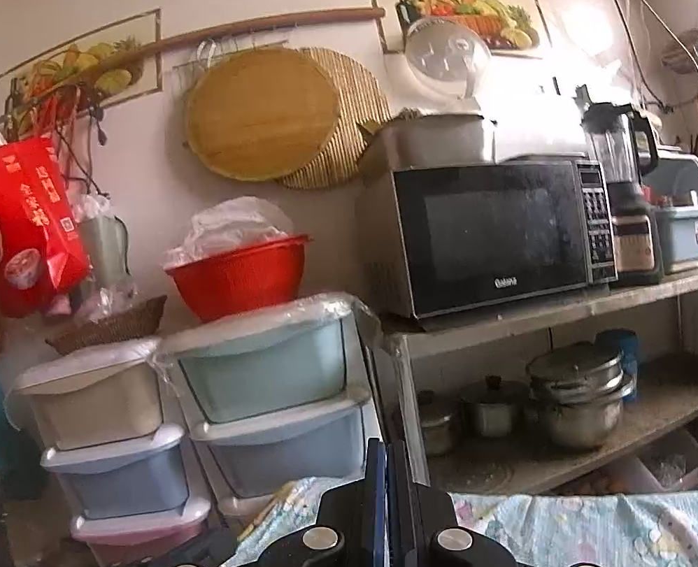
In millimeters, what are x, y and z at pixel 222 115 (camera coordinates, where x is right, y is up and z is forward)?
(-312, 418, 967)

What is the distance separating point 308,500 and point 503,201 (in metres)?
0.613

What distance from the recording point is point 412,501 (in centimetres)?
8.6

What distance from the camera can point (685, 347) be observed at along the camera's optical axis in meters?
1.196

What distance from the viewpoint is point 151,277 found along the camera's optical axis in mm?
986

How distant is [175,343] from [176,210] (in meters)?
0.435

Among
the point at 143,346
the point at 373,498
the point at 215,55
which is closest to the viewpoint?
the point at 373,498

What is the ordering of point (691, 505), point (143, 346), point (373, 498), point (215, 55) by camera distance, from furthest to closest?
point (215, 55) > point (143, 346) > point (691, 505) > point (373, 498)

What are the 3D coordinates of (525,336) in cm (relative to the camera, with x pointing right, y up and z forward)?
(48.8, -13.9, 111.5)

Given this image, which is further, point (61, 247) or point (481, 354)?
point (481, 354)

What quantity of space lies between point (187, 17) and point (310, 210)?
2.238ft

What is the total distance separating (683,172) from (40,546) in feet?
7.224

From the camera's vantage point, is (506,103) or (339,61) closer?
(339,61)

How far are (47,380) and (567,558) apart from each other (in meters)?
0.862

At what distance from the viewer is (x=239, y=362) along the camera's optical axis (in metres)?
0.691

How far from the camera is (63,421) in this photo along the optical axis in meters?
0.669

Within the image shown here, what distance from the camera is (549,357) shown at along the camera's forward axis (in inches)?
36.78

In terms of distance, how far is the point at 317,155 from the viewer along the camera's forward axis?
1001mm

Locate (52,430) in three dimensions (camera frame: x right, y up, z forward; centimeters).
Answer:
(-60.6, -26.4, 67.6)

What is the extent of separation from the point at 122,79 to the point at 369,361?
0.981 metres

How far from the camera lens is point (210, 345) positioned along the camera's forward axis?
66.5 centimetres

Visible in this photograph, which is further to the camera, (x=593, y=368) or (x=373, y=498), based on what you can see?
(x=593, y=368)

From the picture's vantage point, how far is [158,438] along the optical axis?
0.699m
